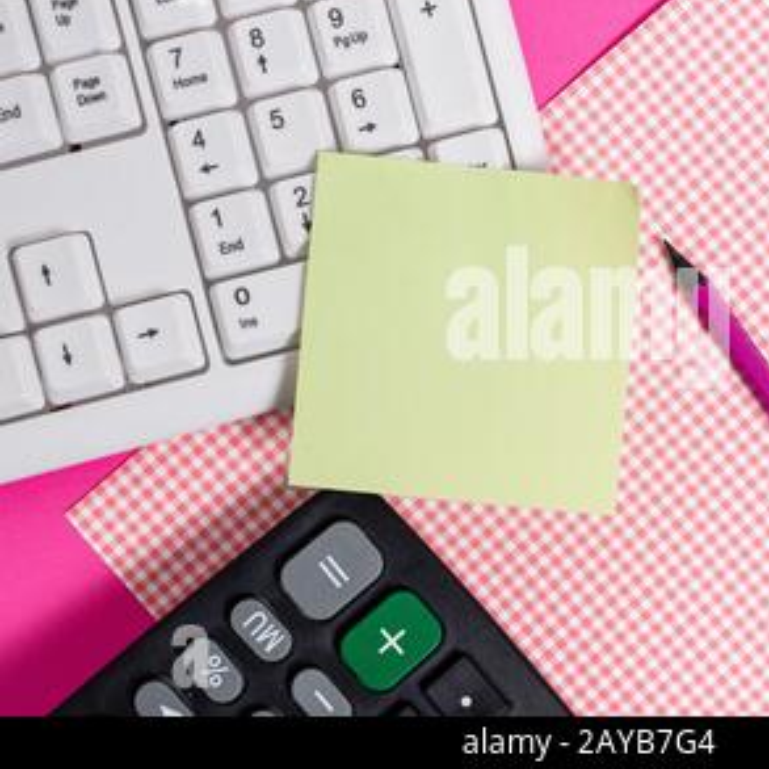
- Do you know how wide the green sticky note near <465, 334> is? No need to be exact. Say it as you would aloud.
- eight centimetres
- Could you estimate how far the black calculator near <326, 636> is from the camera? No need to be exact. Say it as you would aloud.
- forty-four centimetres
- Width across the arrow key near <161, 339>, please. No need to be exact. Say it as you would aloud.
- two centimetres
